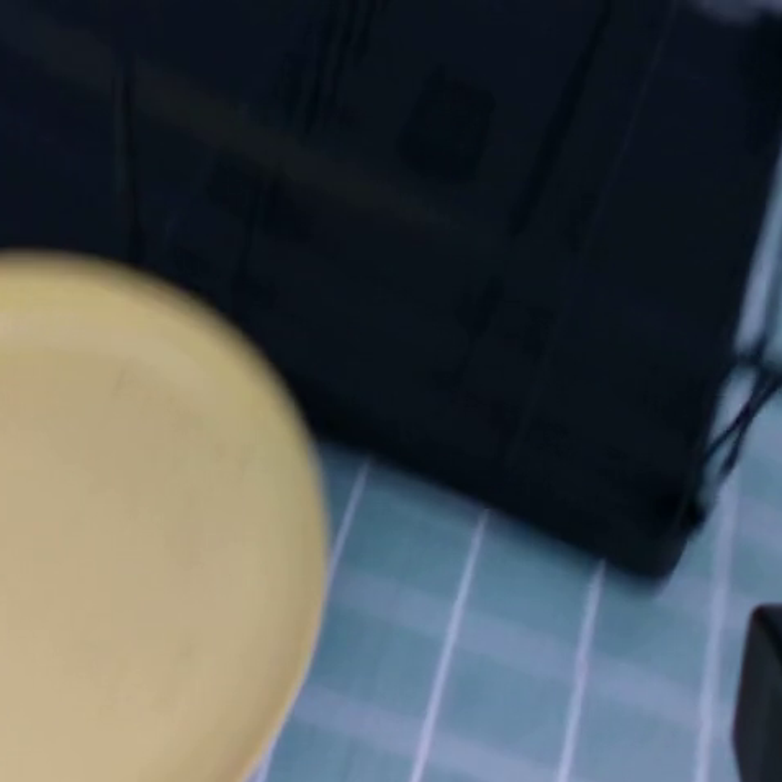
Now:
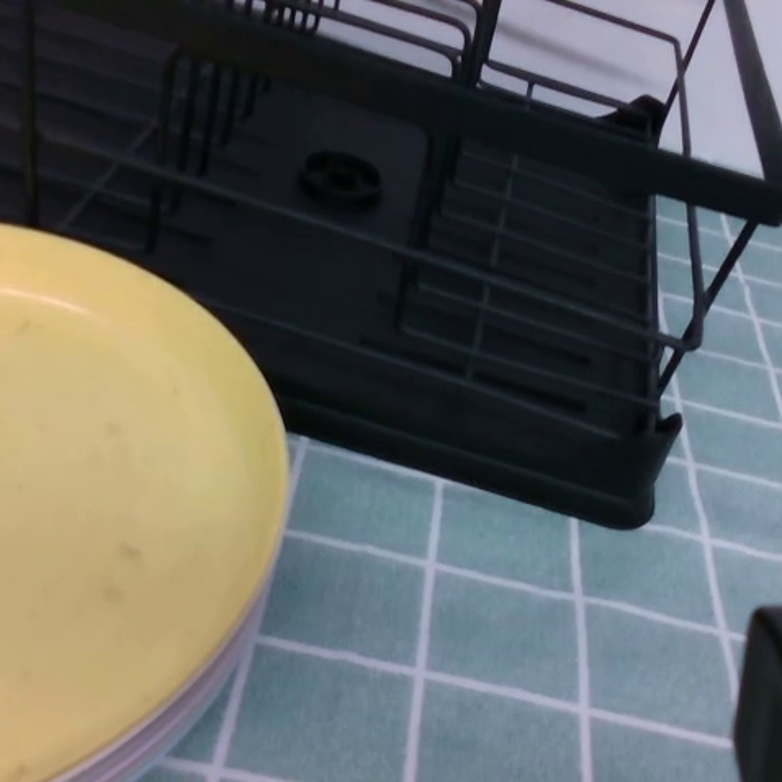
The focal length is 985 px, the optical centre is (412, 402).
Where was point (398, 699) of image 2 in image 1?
[401, 771]
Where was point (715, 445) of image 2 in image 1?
[753, 507]
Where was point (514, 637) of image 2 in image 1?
[515, 709]
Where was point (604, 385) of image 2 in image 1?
[655, 437]
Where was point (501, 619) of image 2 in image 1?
[506, 690]
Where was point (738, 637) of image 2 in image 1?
[720, 720]
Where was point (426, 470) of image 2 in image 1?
[465, 528]
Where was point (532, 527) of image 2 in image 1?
[553, 595]
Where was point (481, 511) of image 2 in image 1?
[509, 575]
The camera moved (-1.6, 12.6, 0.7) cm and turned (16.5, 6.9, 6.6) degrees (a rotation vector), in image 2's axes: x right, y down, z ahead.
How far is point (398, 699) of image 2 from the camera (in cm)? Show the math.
Match in image 1: (401, 771)
Lens distortion: small
With the camera's turn undone = (401, 771) rotated by (-16.5, -6.9, -6.6) degrees = (338, 1155)
Shift in y = 1155 - 699 = 456 px
Pixels from centre = 1155 - 402 = 753 px
Depth = (focal length * move down - pixels from centre * move ahead) / shift = (985 * 12.6 - 753 * 0.7) / 456 = (12411 - 527.1) / 456 = 11883.9 / 456 = 26.1 cm
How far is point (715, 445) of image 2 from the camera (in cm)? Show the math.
Match in image 1: (753, 507)
Lens distortion: small
With the camera's turn undone = (753, 507) rotated by (-16.5, -6.9, -6.6) degrees = (670, 766)
Shift in y = 766 - 445 = 321 px
Pixels from centre = 766 - 402 = 364 px
Depth = (focal length * move down - pixels from centre * move ahead) / shift = (985 * 12.6 - 364 * 0.7) / 321 = (12411 - 254.8) / 321 = 12156.2 / 321 = 37.9 cm
